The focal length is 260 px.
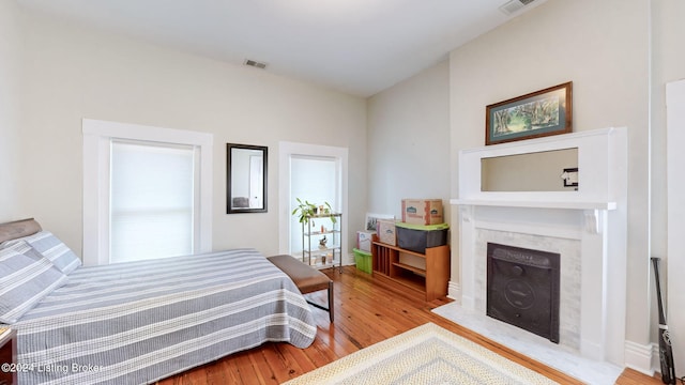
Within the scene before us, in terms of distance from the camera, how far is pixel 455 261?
292cm

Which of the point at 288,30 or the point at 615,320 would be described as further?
the point at 288,30

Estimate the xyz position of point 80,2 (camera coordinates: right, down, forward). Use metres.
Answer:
(-2.17, -1.57, 2.19)

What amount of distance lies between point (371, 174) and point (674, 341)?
3.36 meters

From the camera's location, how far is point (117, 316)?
63.7 inches

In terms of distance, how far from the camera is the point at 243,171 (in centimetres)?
337

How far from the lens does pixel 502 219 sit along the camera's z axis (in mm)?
2422

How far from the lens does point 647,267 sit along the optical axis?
1735 mm

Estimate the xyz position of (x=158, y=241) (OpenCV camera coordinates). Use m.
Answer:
(-2.07, 0.55, 2.98)

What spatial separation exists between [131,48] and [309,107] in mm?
2061

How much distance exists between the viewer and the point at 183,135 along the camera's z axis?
2980 millimetres

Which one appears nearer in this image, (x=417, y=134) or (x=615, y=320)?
(x=615, y=320)

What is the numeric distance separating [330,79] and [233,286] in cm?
292

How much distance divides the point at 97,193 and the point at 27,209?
0.49 m

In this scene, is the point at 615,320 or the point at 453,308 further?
the point at 453,308

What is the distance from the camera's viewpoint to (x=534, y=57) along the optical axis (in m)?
2.28

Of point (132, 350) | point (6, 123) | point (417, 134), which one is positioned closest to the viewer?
point (132, 350)

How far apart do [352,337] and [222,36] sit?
3117 millimetres

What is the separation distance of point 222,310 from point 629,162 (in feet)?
9.88

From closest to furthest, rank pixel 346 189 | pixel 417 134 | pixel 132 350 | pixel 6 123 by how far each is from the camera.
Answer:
pixel 132 350 → pixel 6 123 → pixel 417 134 → pixel 346 189

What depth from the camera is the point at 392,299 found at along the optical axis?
2.92 m

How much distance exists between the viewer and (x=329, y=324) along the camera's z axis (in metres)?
2.40

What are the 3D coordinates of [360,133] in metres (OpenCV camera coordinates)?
(0.29, -0.98, 4.36)
